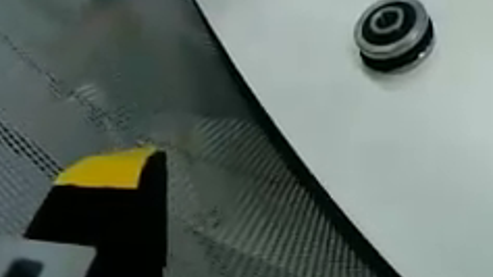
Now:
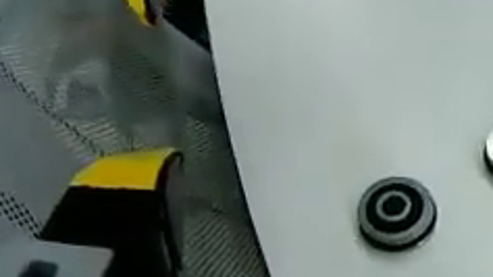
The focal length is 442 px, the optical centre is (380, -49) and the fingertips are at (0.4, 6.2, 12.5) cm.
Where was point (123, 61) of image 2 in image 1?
[103, 6]
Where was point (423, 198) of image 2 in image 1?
[414, 7]
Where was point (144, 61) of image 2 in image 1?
[124, 8]
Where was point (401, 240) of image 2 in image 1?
[400, 49]
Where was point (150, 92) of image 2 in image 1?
[134, 28]
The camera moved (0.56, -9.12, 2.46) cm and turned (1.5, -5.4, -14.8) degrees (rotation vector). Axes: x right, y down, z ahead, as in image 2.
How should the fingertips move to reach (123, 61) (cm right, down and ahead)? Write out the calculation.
Same point in image 1: (103, 6)
Lens distortion: too large to triangulate
Depth by eye ≈ 28.9 cm
Right of the camera ≈ -19.6 cm
Down from the camera ≈ 8.4 cm
Offset = (right, down, depth) - fingertips = (-19.6, 8.4, 28.9) - (0.4, 6.2, 12.5) = (-20.0, 2.2, 16.4) cm
Is that point where the fingertips would close? no
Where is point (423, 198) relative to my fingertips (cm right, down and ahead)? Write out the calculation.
Same point in image 1: (414, 7)
Lens distortion: too large to triangulate
Depth by eye ≈ 21.0 cm
Right of the camera ≈ 2.3 cm
Down from the camera ≈ 13.3 cm
Offset = (right, down, depth) - fingertips = (2.3, 13.3, 21.0) - (0.4, 6.2, 12.5) = (1.9, 7.1, 8.5) cm
Is that point where the fingertips would close? no
